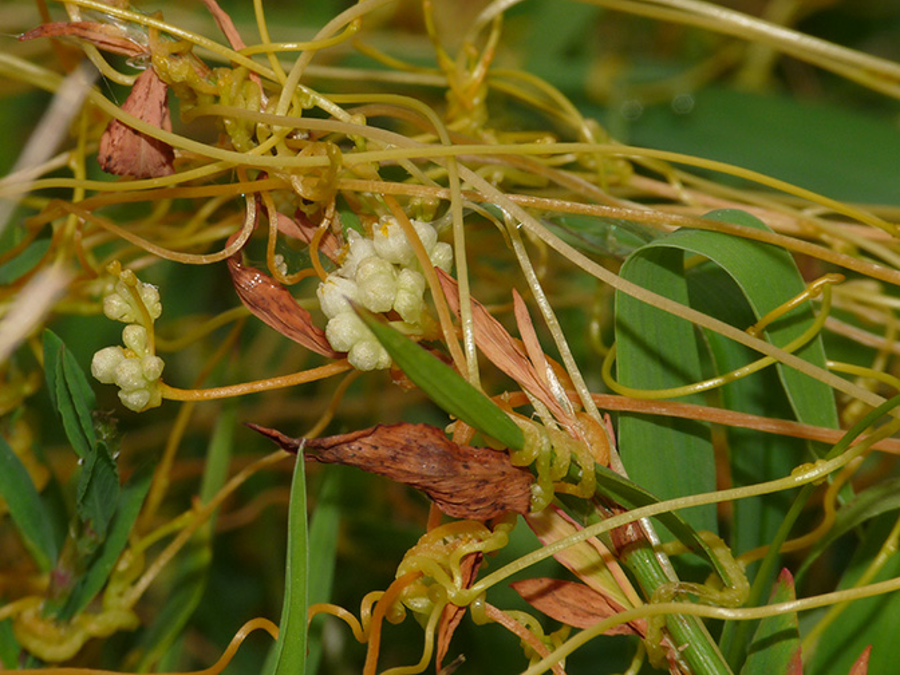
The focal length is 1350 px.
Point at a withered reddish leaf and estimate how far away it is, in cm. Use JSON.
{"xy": [426, 466], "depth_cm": 8.4}
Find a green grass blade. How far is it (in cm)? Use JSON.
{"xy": [663, 372], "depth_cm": 9.8}
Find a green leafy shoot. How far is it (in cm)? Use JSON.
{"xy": [14, 489], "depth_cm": 10.2}
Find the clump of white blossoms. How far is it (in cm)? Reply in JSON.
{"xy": [378, 287], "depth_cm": 8.8}
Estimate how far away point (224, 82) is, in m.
0.096
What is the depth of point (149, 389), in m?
0.090
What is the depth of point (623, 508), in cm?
9.0
